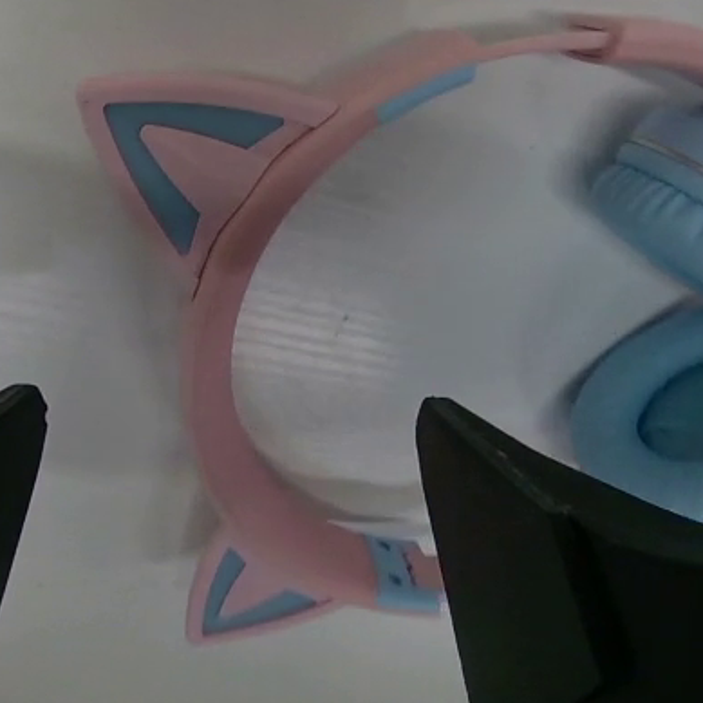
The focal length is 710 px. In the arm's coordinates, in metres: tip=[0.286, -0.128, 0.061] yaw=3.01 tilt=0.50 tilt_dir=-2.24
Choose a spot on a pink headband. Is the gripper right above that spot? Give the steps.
Pink headband: at (212, 156)
Going straight down, the gripper lands at: (198, 342)
Error right in the picture ≈ 0.004 m
Error up in the picture ≈ 0.046 m
Picture right, in the arm's axes = (cos(yaw), sin(yaw)) = (cos(3.01), sin(3.01)) = (-0.991, 0.131)
Picture up, in the arm's axes = (-sin(yaw), cos(yaw)) = (-0.131, -0.991)
Move = error right × picture right + error up × picture up = 0.004 × (-0.991, 0.131) + 0.046 × (-0.131, -0.991) = (-0.010, -0.045) m
Target = tip + move = (0.286, -0.128) + (-0.010, -0.045) = (0.276, -0.173) m
Length of the move = √((-0.010)² + (-0.045)²) = 0.046 m
Lined up (within 0.02 m)? 0.046 ≥ 0.02, so no
